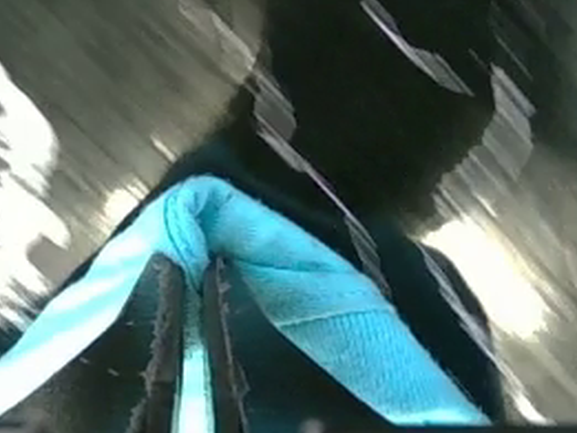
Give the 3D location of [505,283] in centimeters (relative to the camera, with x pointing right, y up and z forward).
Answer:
(3.4, -1.1, 14.3)

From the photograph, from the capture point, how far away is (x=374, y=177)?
13.6cm

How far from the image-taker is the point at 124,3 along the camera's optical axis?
128 mm

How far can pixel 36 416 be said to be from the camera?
0.270 feet

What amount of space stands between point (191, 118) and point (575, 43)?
57 millimetres

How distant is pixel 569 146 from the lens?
0.127m

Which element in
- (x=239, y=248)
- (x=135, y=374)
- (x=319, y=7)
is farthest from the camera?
(x=239, y=248)

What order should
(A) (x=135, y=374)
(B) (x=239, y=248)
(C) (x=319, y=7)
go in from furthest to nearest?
1. (B) (x=239, y=248)
2. (C) (x=319, y=7)
3. (A) (x=135, y=374)

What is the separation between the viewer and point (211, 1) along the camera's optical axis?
12.5cm

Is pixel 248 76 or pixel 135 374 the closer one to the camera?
pixel 135 374

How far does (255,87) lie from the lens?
0.132 meters

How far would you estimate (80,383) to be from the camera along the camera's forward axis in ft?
0.299

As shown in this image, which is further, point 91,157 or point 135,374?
point 91,157

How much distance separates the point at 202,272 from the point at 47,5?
49 millimetres

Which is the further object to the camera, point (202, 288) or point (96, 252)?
point (96, 252)

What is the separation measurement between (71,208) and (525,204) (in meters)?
0.077

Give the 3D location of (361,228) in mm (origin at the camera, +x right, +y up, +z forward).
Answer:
(11, -2, 142)

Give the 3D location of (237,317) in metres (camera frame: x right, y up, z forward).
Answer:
(-0.007, -0.013, 0.116)

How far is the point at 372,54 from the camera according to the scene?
0.409 ft

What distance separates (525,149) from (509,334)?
0.035 m

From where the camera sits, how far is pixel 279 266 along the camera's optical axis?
144 millimetres

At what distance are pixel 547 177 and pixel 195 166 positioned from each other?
0.054m
